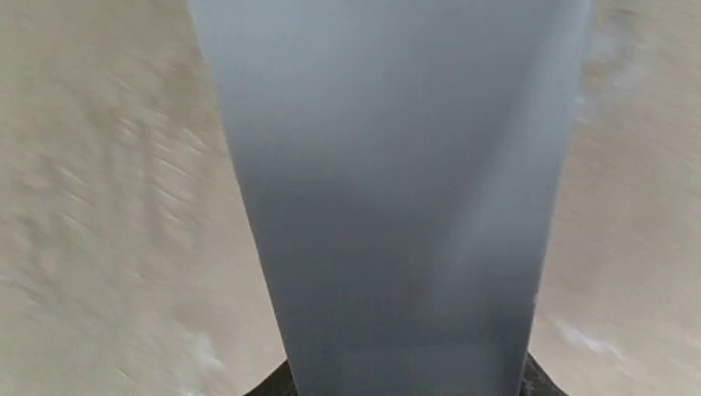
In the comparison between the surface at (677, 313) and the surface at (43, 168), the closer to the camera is the surface at (677, 313).
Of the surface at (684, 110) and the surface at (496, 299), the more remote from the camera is the surface at (684, 110).
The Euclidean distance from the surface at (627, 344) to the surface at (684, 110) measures 7.4 centimeters.
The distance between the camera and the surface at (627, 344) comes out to 19.5 centimeters.
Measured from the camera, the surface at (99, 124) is 21.6 centimeters away.
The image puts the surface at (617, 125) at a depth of 18.6 centimeters.
